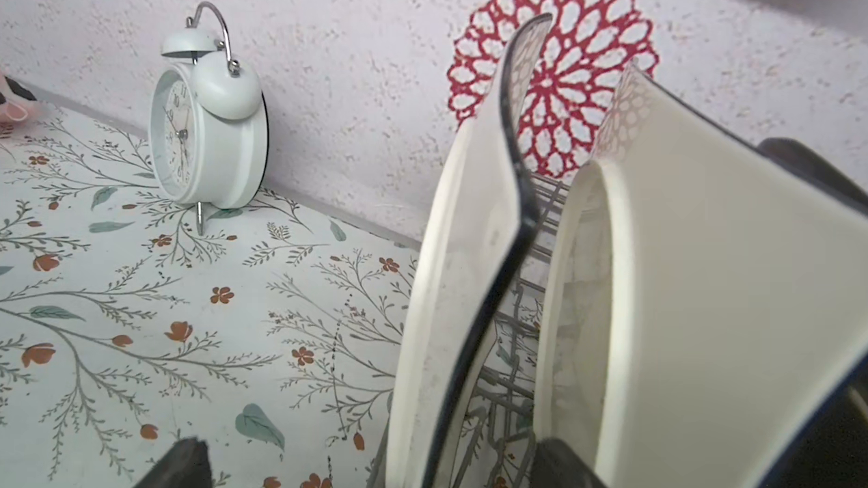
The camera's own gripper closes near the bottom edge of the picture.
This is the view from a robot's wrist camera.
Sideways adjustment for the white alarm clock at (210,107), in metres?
Left 0.109 m.
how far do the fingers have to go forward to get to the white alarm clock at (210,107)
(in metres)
0.253 m.
